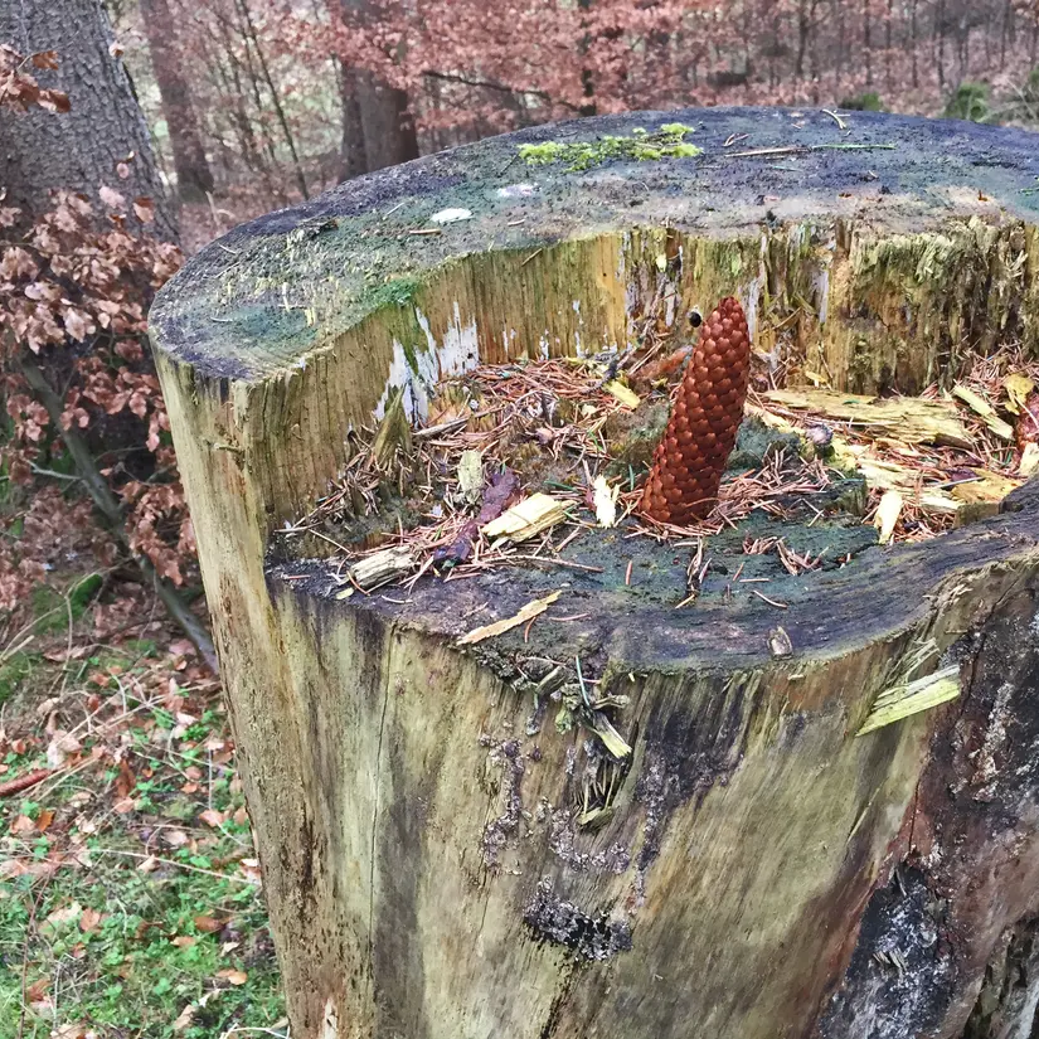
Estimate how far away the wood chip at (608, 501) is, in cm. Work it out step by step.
Edges: (604, 474), (606, 528)
Real size ≈ 3.1 cm
Size in pixels = √((606 − 604)² + (528 − 474)²) = 54 px
Focal length ≈ 1160 px
Distance = focal length × real size ÷ size in pixels = 1160 × 3.1 ÷ 54 = 66.6 cm
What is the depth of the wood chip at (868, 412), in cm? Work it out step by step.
Edges: (769, 401), (961, 418)
Real size ≈ 13.1 cm
Size in pixels = √((961 − 769)² + (418 − 401)²) = 193 px
Distance = focal length × real size ÷ size in pixels = 1160 × 13.1 ÷ 193 = 78.7 cm
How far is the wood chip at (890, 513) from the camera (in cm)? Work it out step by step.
Edges: (897, 490), (878, 542)
Real size ≈ 3.0 cm
Size in pixels = √((897 − 878)² + (542 − 490)²) = 55 px
Distance = focal length × real size ÷ size in pixels = 1160 × 3.0 ÷ 55 = 63.3 cm
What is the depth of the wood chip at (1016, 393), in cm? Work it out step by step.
Edges: (1016, 372), (1016, 414)
Real size ≈ 2.8 cm
Size in pixels = 414 − 372 = 42 px
Distance = focal length × real size ÷ size in pixels = 1160 × 2.8 ÷ 42 = 77.3 cm
